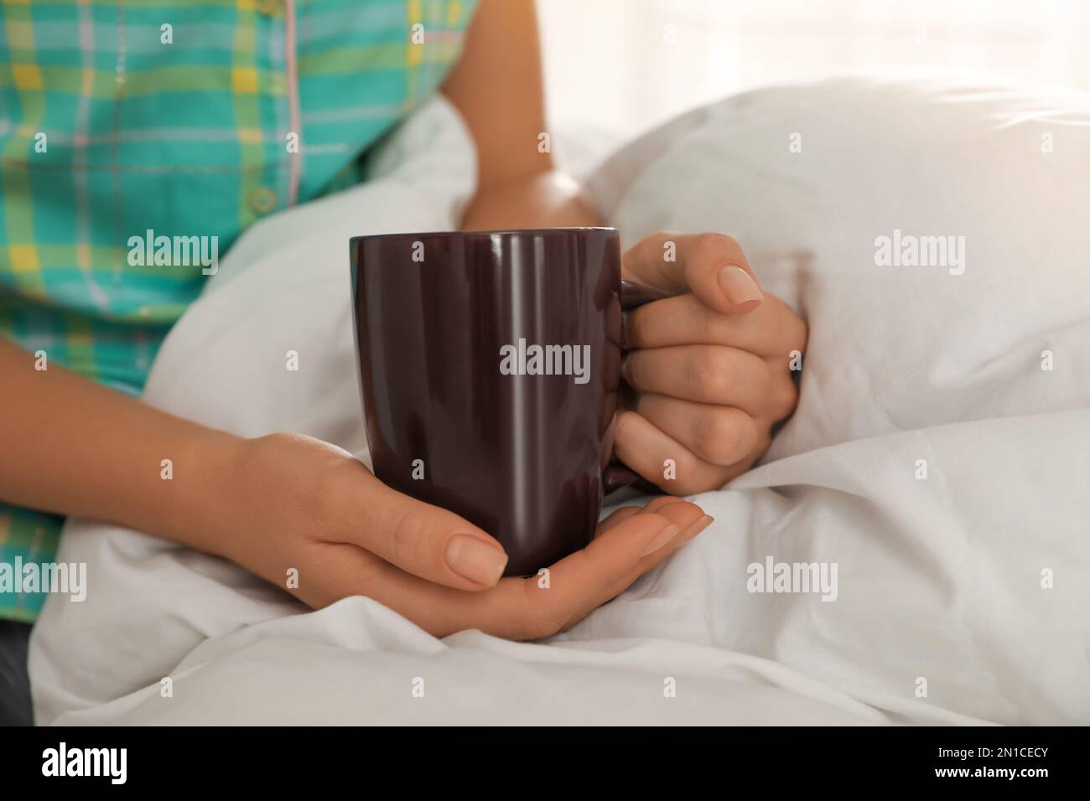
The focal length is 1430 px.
Along the viewing direction, how far away is the dark brown mug @ (497, 378)? Answer in mm.
445 millimeters

Compared to 200 millimeters, is the dark brown mug @ (497, 378) wider? Answer yes or no.
no

